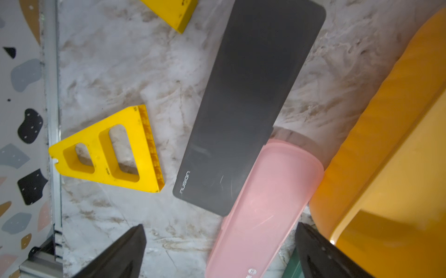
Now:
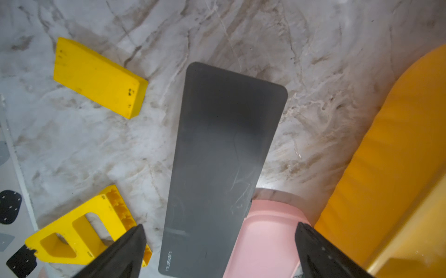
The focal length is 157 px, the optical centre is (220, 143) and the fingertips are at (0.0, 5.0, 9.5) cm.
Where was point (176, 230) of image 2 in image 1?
[198, 148]
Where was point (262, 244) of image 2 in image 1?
[274, 180]
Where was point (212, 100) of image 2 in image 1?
[258, 14]
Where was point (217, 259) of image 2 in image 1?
[230, 185]
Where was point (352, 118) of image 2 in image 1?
[374, 65]
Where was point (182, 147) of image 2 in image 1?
[222, 59]
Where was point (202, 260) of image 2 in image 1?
[217, 185]
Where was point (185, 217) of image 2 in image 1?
[210, 134]
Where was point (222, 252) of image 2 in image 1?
[237, 176]
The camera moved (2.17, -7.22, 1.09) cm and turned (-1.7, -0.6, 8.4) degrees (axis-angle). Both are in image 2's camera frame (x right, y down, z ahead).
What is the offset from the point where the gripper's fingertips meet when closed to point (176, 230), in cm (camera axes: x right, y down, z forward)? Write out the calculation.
Same point in image 1: (198, 148)
Lens distortion: small
Without the rotation = (198, 148) rotated by (1.7, 0.6, -8.4) degrees = (200, 146)
Disparity in y = 146 - 230 = -84 px
Pixels from centre = 146 - 143 = 3 px
Depth = (focal length * move down - pixels from centre * move ahead) / disparity = (157 * (-7.22) - 3 * 1.09) / (-84) = (-1133.54 - 3.27) / (-84) = -1136.81 / (-84) = 13.5 cm
Right of the camera ≈ -3.8 cm
Down from the camera ≈ 7.0 cm
Offset = (right, down, depth) - fingertips = (-3.8, 7.0, 13.5) - (0.0, 5.0, 9.5) = (-3.8, 2.0, 4.0) cm
Is that point where the fingertips would close? no
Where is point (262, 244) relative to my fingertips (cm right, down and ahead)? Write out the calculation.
Same point in image 1: (274, 180)
Lens distortion: small
Without the rotation = (274, 180) rotated by (1.7, 0.6, -8.4) degrees = (280, 167)
Disparity in y = 167 - 244 = -77 px
Pixels from centre = 167 - 143 = 24 px
Depth = (focal length * move down - pixels from centre * move ahead) / disparity = (157 * (-7.22) - 24 * 1.09) / (-77) = (-1133.54 - 26.16) / (-77) = -1159.7 / (-77) = 15.1 cm
Right of the camera ≈ 4.0 cm
Down from the camera ≈ 9.1 cm
Offset = (right, down, depth) - fingertips = (4.0, 9.1, 15.1) - (0.0, 5.0, 9.5) = (4.0, 4.1, 5.6) cm
Is that point where the fingertips would close? no
